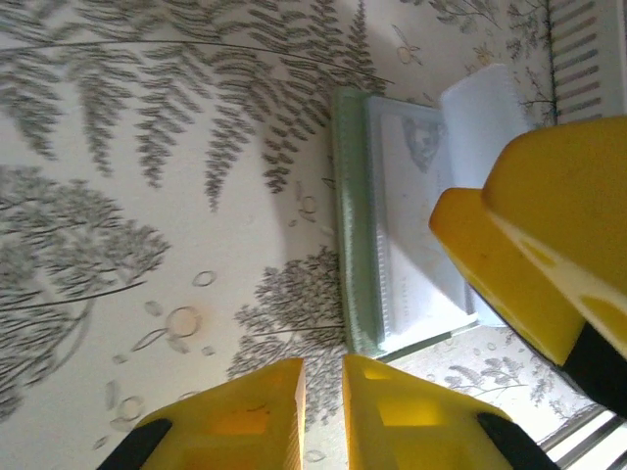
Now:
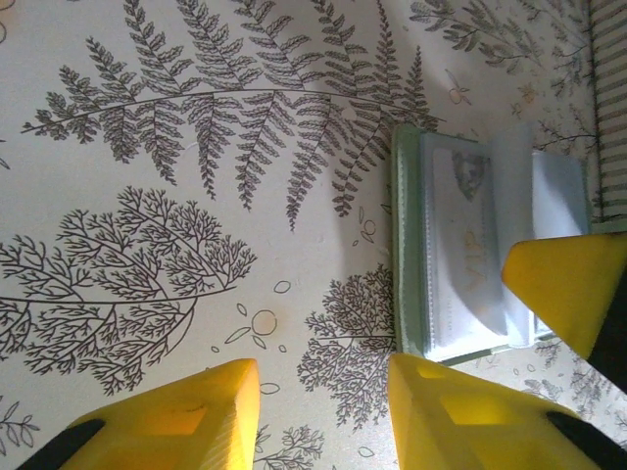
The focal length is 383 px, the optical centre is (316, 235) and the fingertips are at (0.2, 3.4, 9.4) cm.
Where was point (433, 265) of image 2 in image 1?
[384, 246]
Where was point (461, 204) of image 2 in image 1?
[415, 176]
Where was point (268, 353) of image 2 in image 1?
[190, 358]
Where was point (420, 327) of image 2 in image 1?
[373, 316]
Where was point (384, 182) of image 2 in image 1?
[325, 153]
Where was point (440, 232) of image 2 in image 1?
[391, 208]
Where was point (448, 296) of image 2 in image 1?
[402, 279]
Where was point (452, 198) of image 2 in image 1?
[403, 170]
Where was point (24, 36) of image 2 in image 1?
out of view
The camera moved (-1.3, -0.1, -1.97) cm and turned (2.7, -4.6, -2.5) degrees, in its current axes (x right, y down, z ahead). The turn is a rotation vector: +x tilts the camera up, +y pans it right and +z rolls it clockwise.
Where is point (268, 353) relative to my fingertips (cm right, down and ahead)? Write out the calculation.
In image 1: (190, 358)
Lens distortion: small
Without the rotation = (190, 358) rotated by (-2.7, 4.6, 2.5) degrees = (216, 370)
Shift in x = 216 − 268 = -52 px
Pixels from centre = 216 − 316 = -100 px
Depth = (focal length × move right − pixels from centre × move ahead) ÷ shift = (383 × (-1.3) − (-100) × (-1.97)) ÷ (-52) = (-497.9 − 197) ÷ (-52) = -694.9 ÷ (-52) = 13.4 cm
Right of the camera = (x − centre x) × depth ÷ focal length = (268 − 316) × 13.4 ÷ 383 = -1.7 cm
Down from the camera = (y − centre y) × depth ÷ focal length = (353 − 235) × 13.4 ÷ 383 = 4.1 cm
From the fingertips = (right, down, depth) − fingertips = (-1.7, 4.1, 13.4) − (0.2, 3.4, 9.4) = (-1.9, 0.7, 4.0) cm
Between the fingers? no
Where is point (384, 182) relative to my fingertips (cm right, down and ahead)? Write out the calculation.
In image 1: (325, 153)
Lens distortion: small
Without the rotation = (325, 153) rotated by (-2.7, 4.6, 2.5) degrees = (359, 172)
Shift in x = 359 − 384 = -25 px
Pixels from centre = 359 − 316 = 43 px
Depth = (focal length × move right − pixels from centre × move ahead) ÷ shift = (383 × (-1.3) − 43 × (-1.97)) ÷ (-25) = (-497.9 − (-84.71)) ÷ (-25) = -413.19 ÷ (-25) = 16.5 cm
Right of the camera = (x − centre x) × depth ÷ focal length = (384 − 316) × 16.5 ÷ 383 = 2.9 cm
Down from the camera = (y − centre y) × depth ÷ focal length = (182 − 235) × 16.5 ÷ 383 = -2.3 cm
From the fingertips = (right, down, depth) − fingertips = (2.9, -2.3, 16.5) − (0.2, 3.4, 9.4) = (2.7, -5.7, 7.1) cm
Between the fingers? no
